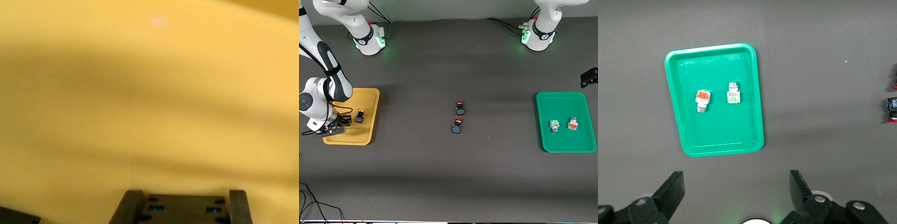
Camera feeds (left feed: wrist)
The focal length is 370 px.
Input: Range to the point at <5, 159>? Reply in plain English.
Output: The point at <5, 159> appears at a camera distance of 16.1 centimetres.
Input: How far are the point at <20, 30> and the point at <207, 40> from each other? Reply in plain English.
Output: The direct distance between the point at <20, 30> and the point at <207, 40> works out to 7.2 centimetres.
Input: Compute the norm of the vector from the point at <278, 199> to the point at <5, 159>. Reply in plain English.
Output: From the point at <278, 199> to the point at <5, 159> it is 11.9 centimetres.
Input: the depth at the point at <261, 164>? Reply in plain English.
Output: The point at <261, 164> appears at a camera distance of 15.8 centimetres.
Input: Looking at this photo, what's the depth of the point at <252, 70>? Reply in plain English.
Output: The picture puts the point at <252, 70> at a depth of 14.7 centimetres.
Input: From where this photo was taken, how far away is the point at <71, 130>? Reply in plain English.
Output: The distance from the camera to the point at <71, 130> is 15.7 centimetres.
